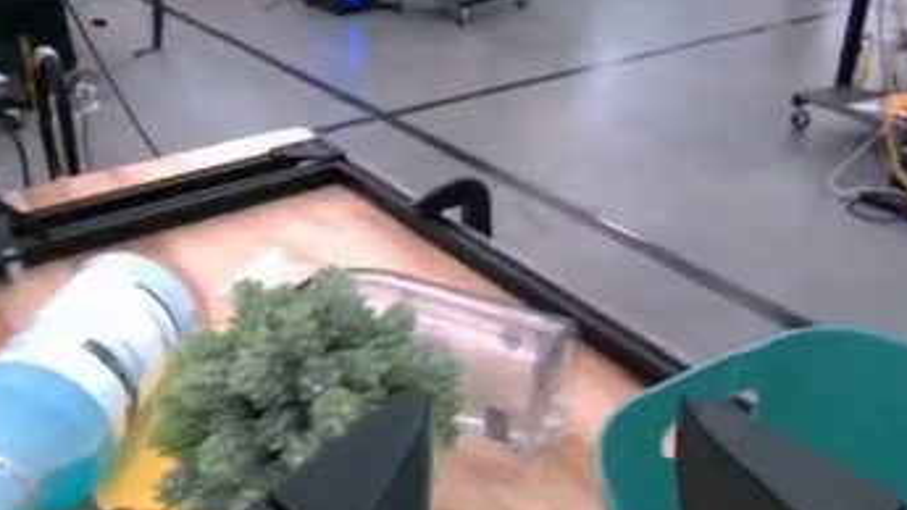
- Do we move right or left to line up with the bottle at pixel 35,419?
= left
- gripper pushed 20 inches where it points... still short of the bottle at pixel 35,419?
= No
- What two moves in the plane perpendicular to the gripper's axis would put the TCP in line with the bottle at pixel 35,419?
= 9.4 inches left and 6.5 inches down
